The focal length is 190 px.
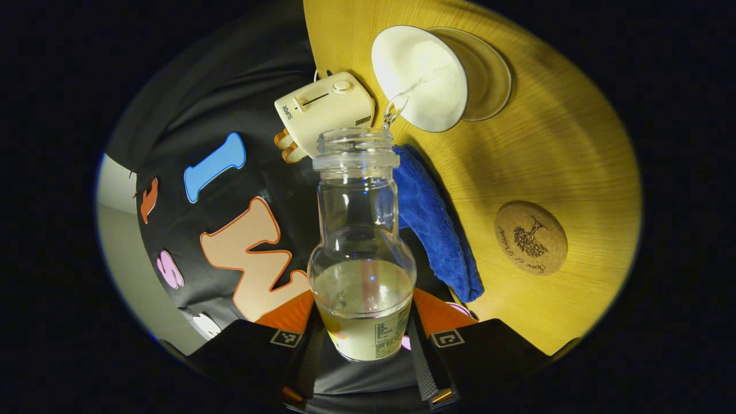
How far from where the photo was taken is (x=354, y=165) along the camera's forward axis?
7.7 centimetres

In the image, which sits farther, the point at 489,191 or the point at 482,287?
the point at 482,287

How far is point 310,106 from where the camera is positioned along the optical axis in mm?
234

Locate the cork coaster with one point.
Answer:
(531, 237)

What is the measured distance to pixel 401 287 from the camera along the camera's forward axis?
0.284 ft

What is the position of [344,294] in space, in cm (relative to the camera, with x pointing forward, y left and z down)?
(8.3, 1.2, 4.8)

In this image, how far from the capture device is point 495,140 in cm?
11.5

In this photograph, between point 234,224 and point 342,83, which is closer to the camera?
point 342,83

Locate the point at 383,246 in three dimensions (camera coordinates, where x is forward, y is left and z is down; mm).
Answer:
(86, -7, 21)

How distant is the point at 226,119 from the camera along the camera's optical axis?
342 millimetres

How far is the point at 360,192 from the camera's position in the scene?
0.081 meters

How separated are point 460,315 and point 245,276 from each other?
538 millimetres

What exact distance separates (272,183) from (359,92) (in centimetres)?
34.3

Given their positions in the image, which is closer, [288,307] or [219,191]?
[288,307]

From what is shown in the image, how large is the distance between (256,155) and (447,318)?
54.8cm

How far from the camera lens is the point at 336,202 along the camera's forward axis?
0.270 feet

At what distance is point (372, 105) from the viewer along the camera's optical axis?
0.259 metres

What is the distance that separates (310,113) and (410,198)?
8.50 inches

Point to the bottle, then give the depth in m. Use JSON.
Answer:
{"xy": [362, 253], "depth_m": 0.084}
